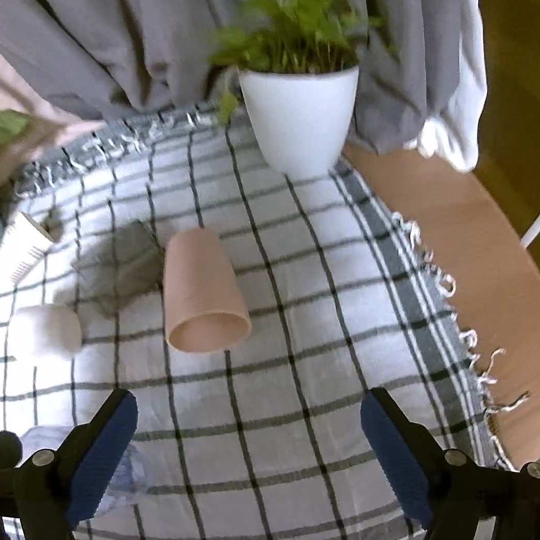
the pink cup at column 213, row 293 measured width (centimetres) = 7
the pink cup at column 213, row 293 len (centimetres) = 12
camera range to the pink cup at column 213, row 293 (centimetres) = 26
